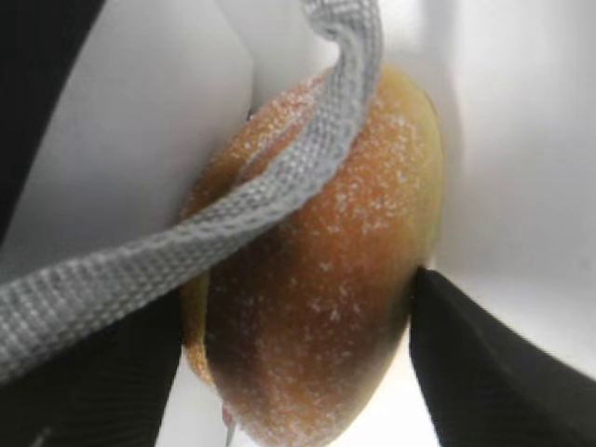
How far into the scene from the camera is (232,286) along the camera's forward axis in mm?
97

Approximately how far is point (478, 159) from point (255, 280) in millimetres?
82

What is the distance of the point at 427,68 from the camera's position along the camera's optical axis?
0.15m

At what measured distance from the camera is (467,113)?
140 millimetres

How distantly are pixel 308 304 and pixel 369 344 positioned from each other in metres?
0.02

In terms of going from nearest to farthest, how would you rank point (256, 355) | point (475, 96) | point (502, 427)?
point (502, 427)
point (256, 355)
point (475, 96)

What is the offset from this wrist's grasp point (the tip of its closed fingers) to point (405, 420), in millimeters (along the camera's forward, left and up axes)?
(40, -38, -50)

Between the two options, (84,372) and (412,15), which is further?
(412,15)

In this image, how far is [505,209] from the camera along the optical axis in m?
0.14

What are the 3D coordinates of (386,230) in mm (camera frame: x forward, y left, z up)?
(102, -19, -5)

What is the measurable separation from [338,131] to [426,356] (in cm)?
5.6

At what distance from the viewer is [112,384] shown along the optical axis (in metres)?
0.08

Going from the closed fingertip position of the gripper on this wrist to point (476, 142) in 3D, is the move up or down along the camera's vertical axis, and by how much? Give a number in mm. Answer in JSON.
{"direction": "up", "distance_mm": 45}

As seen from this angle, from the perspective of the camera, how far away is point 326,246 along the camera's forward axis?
0.10 m

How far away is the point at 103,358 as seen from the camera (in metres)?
0.08

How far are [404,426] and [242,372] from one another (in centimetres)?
8.8

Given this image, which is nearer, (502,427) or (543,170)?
(502,427)

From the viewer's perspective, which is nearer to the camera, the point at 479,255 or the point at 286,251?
the point at 286,251

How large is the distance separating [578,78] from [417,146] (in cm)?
5.1

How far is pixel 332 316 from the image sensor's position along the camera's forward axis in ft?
0.33

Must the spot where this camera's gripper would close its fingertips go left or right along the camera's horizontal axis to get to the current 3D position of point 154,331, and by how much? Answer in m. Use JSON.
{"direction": "left", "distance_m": 0.029}

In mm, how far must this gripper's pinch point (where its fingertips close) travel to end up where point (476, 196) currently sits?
65

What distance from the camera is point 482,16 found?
13.5 cm

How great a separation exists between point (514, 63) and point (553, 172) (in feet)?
0.11

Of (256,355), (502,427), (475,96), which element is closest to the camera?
(502,427)

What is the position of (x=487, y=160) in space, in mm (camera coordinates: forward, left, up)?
(138, -56, 14)

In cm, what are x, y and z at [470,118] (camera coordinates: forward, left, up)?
(13.9, -5.2, 2.7)
